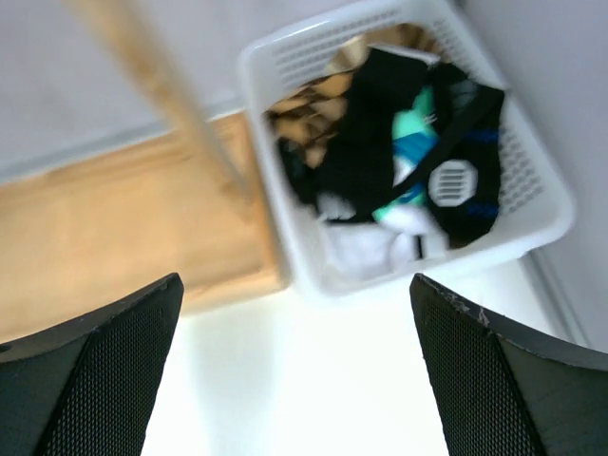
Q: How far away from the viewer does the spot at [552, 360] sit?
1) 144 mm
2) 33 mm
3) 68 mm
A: 3) 68 mm
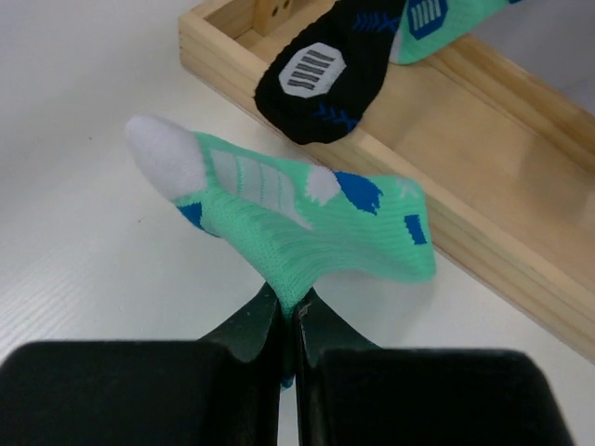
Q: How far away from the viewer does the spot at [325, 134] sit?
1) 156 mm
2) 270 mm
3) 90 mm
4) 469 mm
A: 2) 270 mm
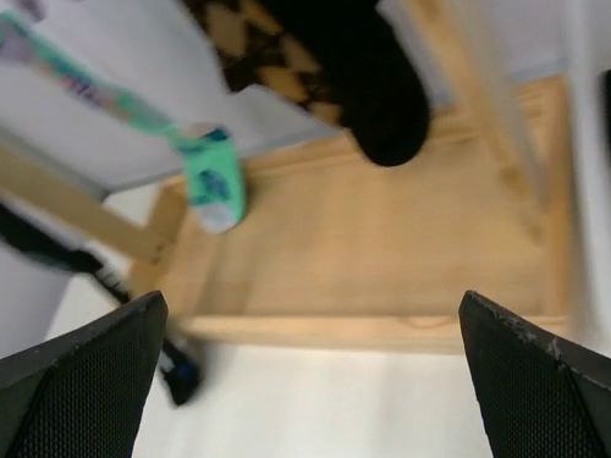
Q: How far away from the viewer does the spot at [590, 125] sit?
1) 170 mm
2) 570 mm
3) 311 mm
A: 3) 311 mm
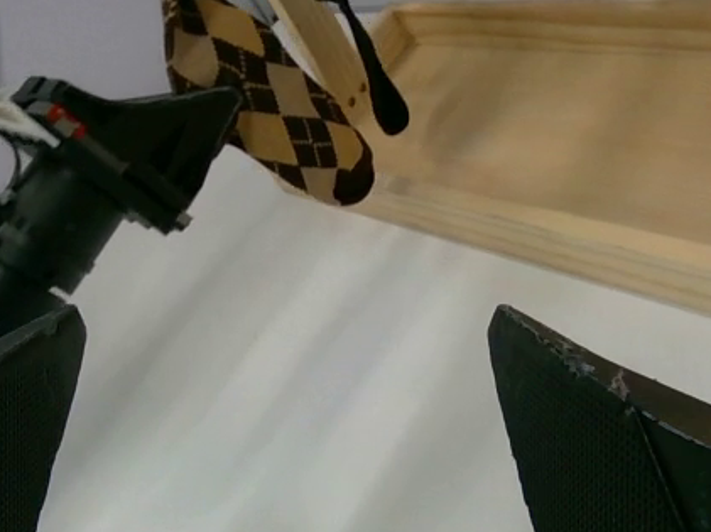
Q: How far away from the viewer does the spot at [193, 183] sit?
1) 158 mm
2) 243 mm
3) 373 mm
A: 3) 373 mm
